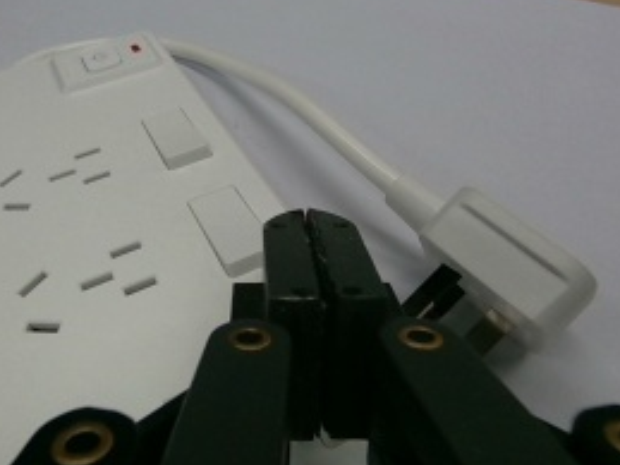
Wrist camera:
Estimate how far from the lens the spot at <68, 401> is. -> Approximately 10.0 cm.
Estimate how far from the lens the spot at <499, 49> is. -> Approximately 23.9 cm.
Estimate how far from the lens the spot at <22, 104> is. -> Approximately 17.0 cm.
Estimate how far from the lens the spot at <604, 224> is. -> Approximately 16.7 cm.
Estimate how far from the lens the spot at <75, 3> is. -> Approximately 28.2 cm.
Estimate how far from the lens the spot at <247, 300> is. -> Approximately 8.6 cm.
